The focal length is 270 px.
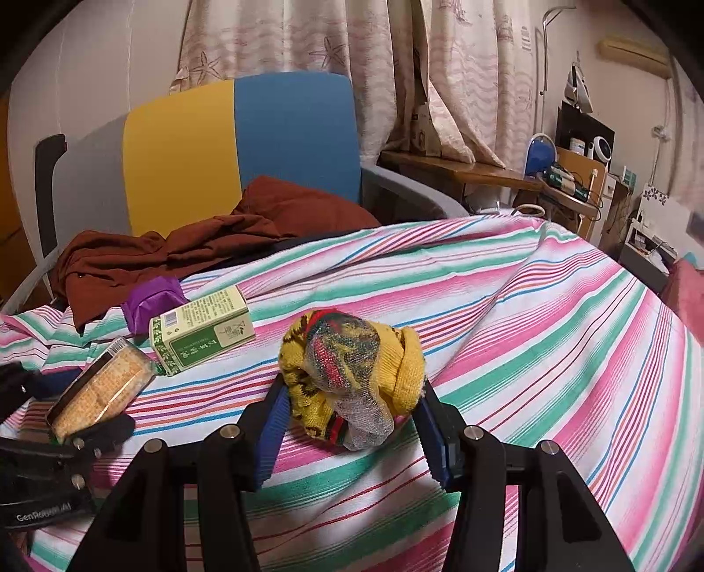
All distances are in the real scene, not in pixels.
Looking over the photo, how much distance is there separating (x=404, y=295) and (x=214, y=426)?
174 mm

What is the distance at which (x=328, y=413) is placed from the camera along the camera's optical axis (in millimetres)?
105

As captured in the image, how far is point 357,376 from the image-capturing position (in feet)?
0.311

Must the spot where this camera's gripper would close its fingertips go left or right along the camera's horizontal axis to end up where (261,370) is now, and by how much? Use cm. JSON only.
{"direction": "left", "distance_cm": 5.7}

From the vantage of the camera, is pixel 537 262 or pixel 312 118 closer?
pixel 537 262

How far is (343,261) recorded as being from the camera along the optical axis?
24.6 cm

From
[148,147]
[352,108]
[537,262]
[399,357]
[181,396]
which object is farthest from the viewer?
[352,108]

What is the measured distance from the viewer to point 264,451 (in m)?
0.076

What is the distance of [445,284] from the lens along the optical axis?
23.8cm

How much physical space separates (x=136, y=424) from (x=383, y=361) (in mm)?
155

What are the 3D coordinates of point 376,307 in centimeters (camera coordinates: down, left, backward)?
(-0.1, -2.0, -21.2)

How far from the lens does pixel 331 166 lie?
74.9 centimetres

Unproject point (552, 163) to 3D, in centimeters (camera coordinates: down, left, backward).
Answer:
(-93.9, -131.3, -120.3)

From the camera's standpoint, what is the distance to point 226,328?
163mm

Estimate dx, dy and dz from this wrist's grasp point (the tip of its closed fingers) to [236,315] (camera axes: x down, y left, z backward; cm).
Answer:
(-3.2, 7.4, -3.5)

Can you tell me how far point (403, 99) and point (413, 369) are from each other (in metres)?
1.139

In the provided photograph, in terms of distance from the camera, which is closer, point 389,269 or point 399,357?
point 399,357

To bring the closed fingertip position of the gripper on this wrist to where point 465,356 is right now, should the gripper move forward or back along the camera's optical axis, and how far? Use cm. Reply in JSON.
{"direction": "forward", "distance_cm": 2.8}

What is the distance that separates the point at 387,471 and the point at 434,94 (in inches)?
43.88

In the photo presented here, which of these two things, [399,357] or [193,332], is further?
[193,332]

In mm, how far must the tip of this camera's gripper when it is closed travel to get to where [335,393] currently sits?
34

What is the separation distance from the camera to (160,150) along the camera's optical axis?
0.545 metres

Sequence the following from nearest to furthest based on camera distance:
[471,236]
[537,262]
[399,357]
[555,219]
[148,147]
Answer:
[399,357] < [537,262] < [471,236] < [148,147] < [555,219]

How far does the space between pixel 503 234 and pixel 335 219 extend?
0.277 m

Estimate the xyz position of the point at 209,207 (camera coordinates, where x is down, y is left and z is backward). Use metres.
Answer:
(-0.294, 0.412, -0.678)

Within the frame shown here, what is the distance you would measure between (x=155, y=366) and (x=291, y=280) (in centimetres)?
13.4

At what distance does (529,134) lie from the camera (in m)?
1.035
